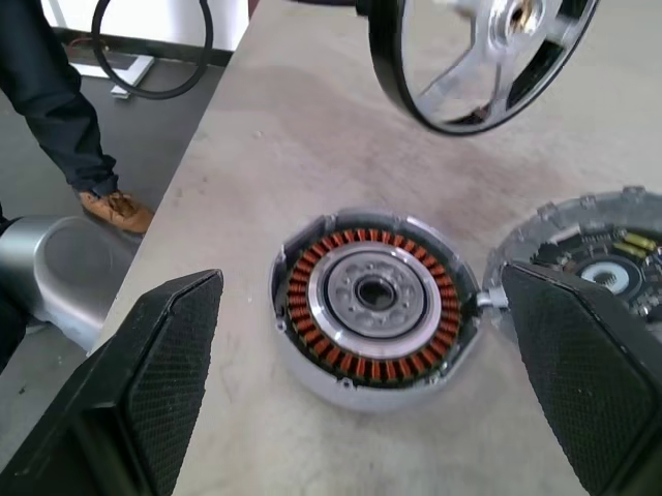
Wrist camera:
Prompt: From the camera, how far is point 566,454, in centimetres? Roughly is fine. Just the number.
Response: 8

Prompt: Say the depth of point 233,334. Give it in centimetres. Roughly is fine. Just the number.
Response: 19

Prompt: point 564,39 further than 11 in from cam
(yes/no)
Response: No

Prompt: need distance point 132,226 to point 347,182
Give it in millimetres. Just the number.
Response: 915

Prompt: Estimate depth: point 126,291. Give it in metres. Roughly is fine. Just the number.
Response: 0.20

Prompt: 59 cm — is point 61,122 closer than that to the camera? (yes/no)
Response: No

